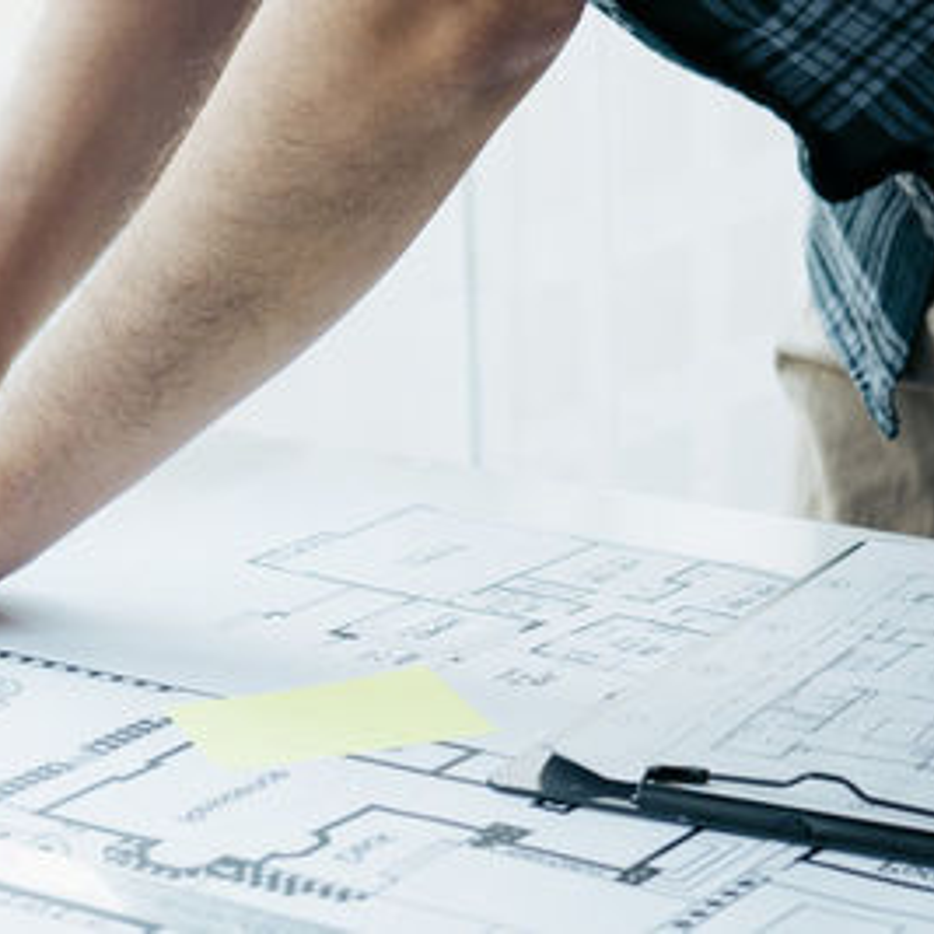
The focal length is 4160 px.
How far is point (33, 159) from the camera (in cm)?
187.8
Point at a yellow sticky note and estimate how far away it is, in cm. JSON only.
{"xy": [330, 718], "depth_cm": 151.4}
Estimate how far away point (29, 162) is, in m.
1.88
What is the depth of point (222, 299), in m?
1.57
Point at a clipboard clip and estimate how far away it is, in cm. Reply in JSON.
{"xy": [697, 802], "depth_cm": 139.7}
